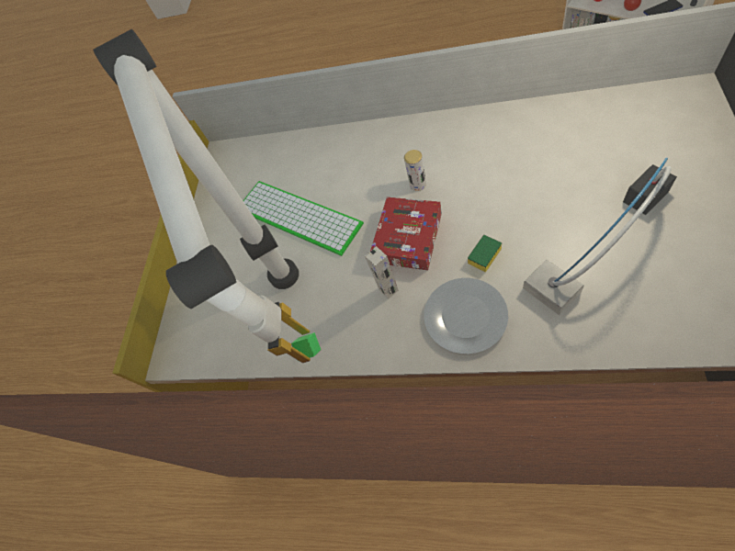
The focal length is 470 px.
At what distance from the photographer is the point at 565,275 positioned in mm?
1186

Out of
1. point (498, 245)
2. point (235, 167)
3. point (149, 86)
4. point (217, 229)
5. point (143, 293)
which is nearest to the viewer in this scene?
point (149, 86)

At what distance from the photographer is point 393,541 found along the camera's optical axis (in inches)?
62.36

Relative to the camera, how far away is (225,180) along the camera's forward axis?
1.07 m

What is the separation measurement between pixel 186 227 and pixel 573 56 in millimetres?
1281

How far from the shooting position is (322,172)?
5.218 ft

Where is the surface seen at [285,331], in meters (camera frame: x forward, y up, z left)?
(1.330, -0.157, 0.233)

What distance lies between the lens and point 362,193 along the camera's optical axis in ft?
4.95

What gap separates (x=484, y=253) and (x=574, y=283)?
23.8cm

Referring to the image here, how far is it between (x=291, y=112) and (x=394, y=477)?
1.31 meters

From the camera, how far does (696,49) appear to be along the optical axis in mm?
1378

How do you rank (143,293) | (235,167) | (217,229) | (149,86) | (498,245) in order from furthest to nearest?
(235,167) → (217,229) → (143,293) → (498,245) → (149,86)

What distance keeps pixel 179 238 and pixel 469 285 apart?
0.79 metres

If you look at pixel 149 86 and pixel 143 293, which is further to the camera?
pixel 143 293

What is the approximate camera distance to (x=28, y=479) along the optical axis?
6.479ft

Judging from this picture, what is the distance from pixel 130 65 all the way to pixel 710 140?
58.35 inches

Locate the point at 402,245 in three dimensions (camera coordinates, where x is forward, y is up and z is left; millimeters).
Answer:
(1313, 84, -99)

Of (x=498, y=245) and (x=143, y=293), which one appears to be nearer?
(x=498, y=245)

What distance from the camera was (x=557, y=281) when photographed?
3.832 feet

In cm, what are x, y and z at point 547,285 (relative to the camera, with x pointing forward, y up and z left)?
(118.4, -2.4, -45.3)

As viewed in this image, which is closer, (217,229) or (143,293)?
(143,293)

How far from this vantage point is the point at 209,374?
1.31 meters

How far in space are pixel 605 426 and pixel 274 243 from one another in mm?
857
